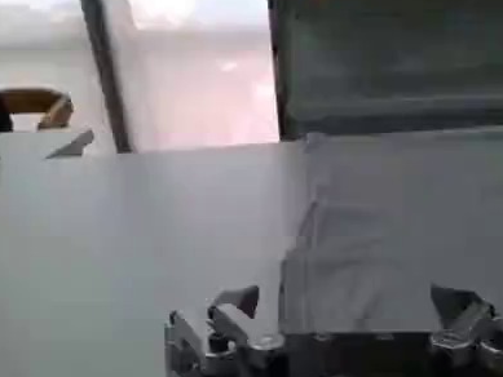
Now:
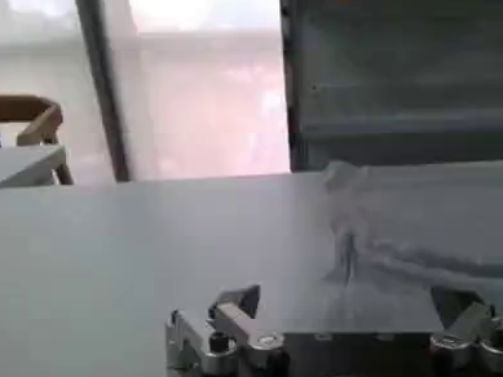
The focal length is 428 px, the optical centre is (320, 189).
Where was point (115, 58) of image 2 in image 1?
[118, 53]
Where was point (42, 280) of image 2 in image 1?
[107, 210]
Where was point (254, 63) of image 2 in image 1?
[245, 55]
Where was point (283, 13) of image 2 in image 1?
[272, 9]
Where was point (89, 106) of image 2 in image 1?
[94, 97]
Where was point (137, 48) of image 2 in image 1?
[137, 42]
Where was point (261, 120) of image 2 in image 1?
[254, 108]
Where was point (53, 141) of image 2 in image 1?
[66, 129]
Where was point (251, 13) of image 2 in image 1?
[242, 9]
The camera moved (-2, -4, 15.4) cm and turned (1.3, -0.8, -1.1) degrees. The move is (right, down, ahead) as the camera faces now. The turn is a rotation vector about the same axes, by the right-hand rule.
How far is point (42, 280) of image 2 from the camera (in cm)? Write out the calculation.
In image 1: (107, 210)
Lens distortion: small
With the camera's turn undone = (107, 210) rotated by (-1.3, 0.8, 1.1) degrees = (114, 216)
Shift in x = 114 − 42 = 72 px
Pixels from centre = 114 − 320 = -206 px
Depth = (focal length × move right − pixels from centre × move ahead) / shift = (428 × (-2) − (-206) × 15.4) / 72 = (-856 − (-3172.4)) / 72 = 2316.4 / 72 = 32.2 cm
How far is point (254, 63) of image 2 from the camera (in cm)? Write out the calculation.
In image 1: (245, 55)
Lens distortion: small
With the camera's turn undone = (245, 55) rotated by (-1.3, 0.8, 1.1) degrees = (254, 65)
Shift in y = 65 − 63 = 2 px, too small to triangulate
Depth by eye ≈ 152.5 cm
